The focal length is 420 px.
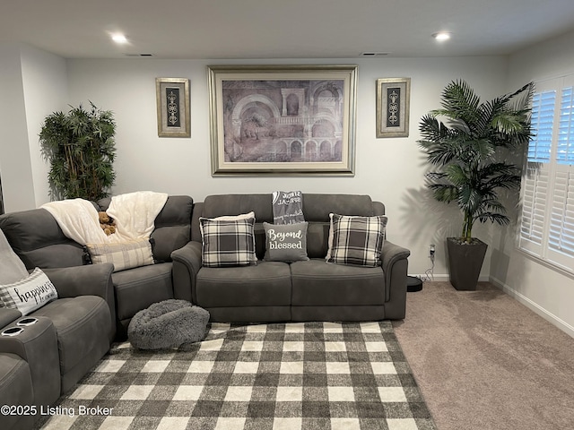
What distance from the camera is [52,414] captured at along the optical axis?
7.68 feet

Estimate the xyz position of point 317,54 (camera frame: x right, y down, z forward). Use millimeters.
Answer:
(307, -1597, 4176)

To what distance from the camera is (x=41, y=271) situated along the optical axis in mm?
2883

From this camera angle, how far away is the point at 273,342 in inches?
126

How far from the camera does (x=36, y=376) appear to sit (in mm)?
2189

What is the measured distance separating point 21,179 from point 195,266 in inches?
74.1

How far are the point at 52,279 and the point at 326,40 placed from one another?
2.86 meters

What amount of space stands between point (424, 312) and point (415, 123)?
6.51 feet

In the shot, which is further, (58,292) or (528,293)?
(528,293)

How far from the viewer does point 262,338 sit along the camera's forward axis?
3.28 metres

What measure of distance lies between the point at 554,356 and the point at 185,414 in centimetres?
254

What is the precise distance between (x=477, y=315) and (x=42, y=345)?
10.9ft

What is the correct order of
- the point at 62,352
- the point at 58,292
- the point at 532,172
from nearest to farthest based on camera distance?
the point at 62,352 < the point at 58,292 < the point at 532,172

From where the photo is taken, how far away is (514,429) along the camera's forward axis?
221 cm

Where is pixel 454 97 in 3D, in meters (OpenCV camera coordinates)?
(1.64, -1.15, 4.12)

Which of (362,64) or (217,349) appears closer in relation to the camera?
(217,349)

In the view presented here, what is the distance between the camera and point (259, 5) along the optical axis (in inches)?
104

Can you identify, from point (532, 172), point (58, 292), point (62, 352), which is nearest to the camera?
point (62, 352)

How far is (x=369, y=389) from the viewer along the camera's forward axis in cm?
257

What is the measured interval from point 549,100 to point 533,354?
2.11 metres

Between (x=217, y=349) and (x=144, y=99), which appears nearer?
(x=217, y=349)

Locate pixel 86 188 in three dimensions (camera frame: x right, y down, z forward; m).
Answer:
(-2.05, -0.27, 4.31)

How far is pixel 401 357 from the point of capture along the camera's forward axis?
9.69 feet
